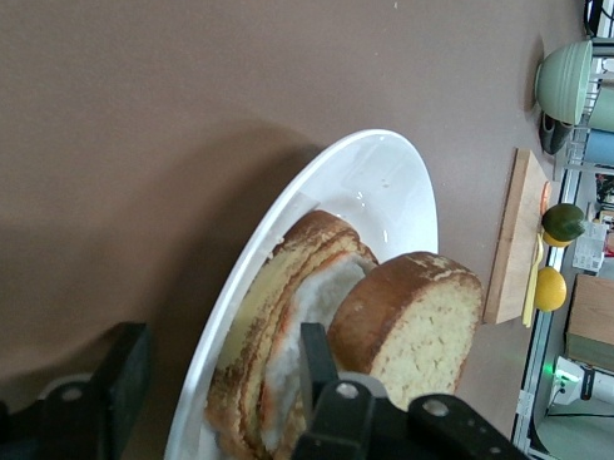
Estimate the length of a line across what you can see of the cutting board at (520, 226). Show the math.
Actual size ≈ 23.7 cm
Edges: (502, 321), (535, 157)
Size in pixels = √((535 − 502)² + (321 − 157)²) = 167 px
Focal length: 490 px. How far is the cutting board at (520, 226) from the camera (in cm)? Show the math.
Depth = focal length × actual size ÷ size in pixels = 490 × 23.7 ÷ 167 = 69.5 cm
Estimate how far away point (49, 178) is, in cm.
12.6
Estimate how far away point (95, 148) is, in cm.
13.6
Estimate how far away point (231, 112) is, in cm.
17.9
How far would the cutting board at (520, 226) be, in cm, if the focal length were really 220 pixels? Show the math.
Depth = focal length × actual size ÷ size in pixels = 220 × 23.7 ÷ 167 = 31.2 cm
